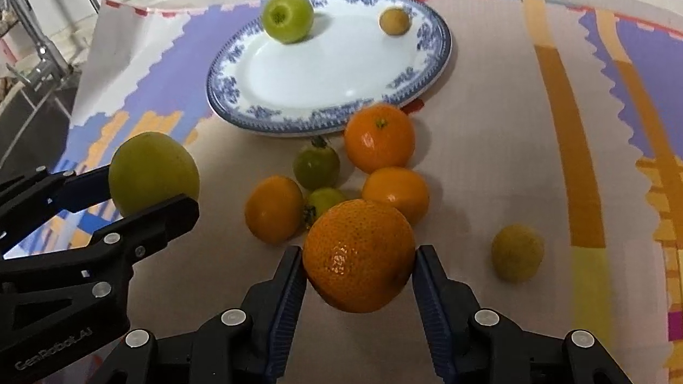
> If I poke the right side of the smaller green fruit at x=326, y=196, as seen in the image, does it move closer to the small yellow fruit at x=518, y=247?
no
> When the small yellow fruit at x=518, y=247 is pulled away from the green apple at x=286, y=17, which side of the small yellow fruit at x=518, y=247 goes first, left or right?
right
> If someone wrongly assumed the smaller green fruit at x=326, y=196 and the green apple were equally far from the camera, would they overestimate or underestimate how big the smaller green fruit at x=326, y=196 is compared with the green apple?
overestimate
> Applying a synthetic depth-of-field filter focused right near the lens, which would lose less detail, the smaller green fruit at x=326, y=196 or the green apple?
the smaller green fruit
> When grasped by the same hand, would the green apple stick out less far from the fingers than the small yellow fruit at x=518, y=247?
no
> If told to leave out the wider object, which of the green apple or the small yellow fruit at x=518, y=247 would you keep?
the small yellow fruit
